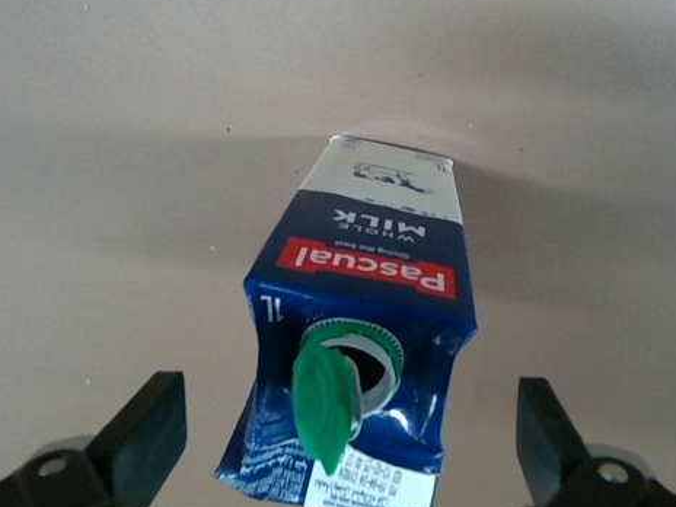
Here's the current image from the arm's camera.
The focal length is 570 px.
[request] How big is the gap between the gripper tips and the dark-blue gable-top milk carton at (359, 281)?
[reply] 4 cm
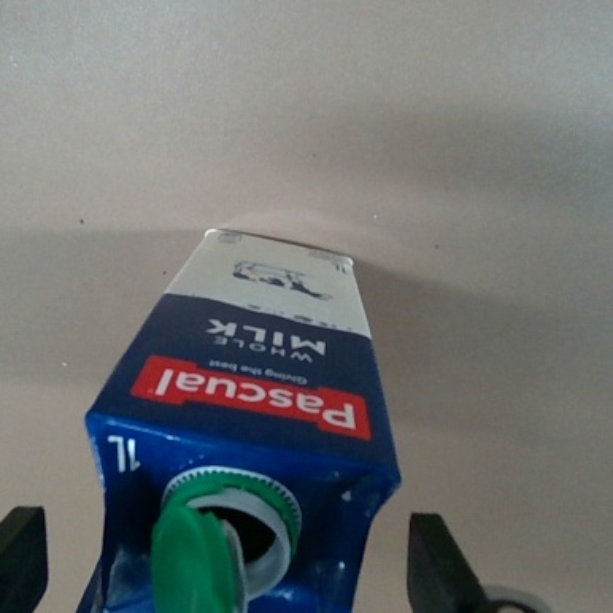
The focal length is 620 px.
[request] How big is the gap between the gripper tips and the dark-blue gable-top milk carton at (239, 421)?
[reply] 5 cm
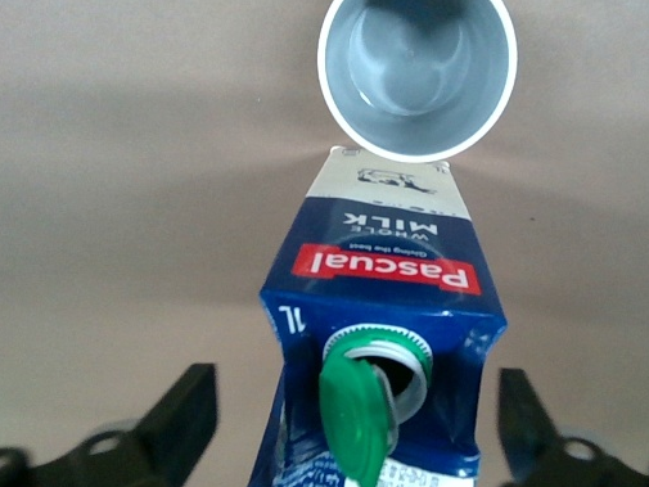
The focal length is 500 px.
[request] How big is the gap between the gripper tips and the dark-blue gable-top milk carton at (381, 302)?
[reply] 5 cm
